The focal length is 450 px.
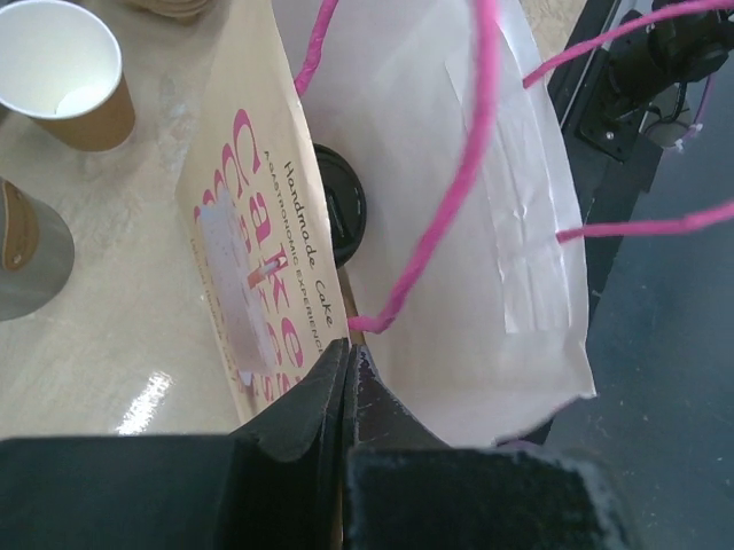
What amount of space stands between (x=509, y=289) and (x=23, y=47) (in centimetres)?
36.2

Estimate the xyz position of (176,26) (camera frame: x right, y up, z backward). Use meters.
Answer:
(-0.188, 0.238, -0.418)

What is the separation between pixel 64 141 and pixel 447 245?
0.316 m

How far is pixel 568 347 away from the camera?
0.211 metres

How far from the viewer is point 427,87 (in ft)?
0.833

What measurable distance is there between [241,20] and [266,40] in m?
0.025

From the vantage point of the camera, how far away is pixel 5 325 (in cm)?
35.1

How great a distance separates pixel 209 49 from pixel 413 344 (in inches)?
13.45

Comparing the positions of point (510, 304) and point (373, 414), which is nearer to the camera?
point (373, 414)

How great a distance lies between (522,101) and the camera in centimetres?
22.2

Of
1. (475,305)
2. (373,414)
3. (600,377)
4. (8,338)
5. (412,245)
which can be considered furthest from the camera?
(600,377)

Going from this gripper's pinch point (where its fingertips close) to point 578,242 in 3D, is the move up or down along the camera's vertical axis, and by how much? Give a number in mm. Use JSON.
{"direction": "up", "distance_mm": 42}

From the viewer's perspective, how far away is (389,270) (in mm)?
329

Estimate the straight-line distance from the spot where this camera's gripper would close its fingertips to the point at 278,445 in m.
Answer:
0.079

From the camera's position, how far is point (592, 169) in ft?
1.661

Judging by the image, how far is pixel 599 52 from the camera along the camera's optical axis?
53.4 cm

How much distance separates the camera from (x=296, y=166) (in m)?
0.150

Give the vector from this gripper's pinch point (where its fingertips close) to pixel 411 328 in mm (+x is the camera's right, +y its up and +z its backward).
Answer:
(34, -10, -163)

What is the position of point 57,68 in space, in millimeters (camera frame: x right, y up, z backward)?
(-233, 155, -325)

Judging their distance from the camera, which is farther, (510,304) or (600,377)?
(600,377)

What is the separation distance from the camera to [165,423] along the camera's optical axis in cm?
36.9

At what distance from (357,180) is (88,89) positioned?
23.0 centimetres

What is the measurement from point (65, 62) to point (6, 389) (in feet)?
0.831

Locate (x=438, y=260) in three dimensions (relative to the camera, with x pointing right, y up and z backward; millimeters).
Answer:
(41, 11, -283)

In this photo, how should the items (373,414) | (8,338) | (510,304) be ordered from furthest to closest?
1. (8,338)
2. (510,304)
3. (373,414)

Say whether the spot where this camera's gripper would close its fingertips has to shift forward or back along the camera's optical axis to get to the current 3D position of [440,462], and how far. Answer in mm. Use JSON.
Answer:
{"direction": "back", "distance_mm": 116}

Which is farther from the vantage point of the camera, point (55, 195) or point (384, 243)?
point (55, 195)
